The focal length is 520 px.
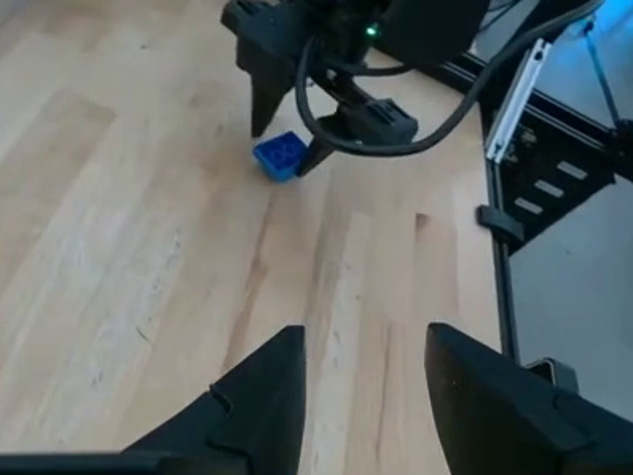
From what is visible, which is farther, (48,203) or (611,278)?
(611,278)

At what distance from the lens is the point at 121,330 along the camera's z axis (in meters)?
0.321

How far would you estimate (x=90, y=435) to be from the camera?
0.280 metres

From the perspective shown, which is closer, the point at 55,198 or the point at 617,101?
the point at 55,198

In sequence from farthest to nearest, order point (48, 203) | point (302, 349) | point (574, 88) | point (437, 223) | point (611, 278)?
point (574, 88)
point (611, 278)
point (437, 223)
point (48, 203)
point (302, 349)

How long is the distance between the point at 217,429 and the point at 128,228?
32.6 centimetres

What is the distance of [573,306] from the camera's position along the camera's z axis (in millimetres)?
1918

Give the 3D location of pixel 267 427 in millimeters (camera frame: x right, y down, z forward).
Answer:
(-6, 25, 66)

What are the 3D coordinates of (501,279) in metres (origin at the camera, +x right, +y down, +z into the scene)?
(0.180, 0.041, 0.501)

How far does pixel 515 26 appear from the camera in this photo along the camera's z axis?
688 mm

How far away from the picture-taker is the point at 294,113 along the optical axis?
1.680 ft

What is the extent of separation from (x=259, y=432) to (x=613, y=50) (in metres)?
4.353

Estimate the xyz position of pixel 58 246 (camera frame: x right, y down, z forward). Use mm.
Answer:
(-169, 6, 335)

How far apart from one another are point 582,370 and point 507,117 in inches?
56.81

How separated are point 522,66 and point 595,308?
1.653m

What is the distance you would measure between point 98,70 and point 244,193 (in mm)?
163

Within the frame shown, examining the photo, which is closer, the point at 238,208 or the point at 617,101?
the point at 238,208

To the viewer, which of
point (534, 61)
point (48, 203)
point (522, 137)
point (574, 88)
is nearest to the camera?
point (48, 203)

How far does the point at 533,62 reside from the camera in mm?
614

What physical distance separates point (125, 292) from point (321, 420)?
155 millimetres

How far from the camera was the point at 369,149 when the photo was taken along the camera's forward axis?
14.23 inches

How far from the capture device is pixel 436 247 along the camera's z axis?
19.22 inches

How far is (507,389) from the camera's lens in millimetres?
73
